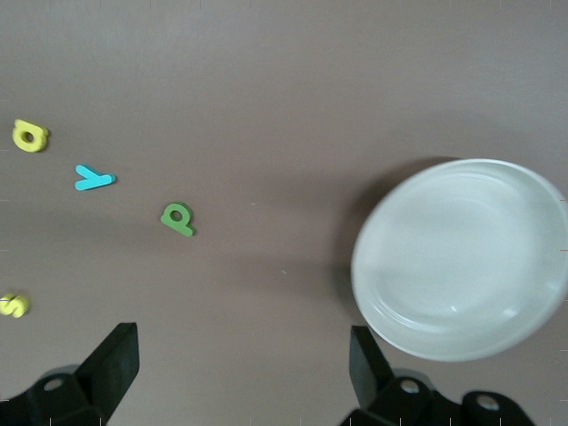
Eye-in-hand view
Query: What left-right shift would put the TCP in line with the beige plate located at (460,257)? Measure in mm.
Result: Roughly 194 mm to the right for the beige plate located at (460,257).
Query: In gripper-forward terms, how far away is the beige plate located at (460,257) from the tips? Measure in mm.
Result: 178 mm along the approach axis.
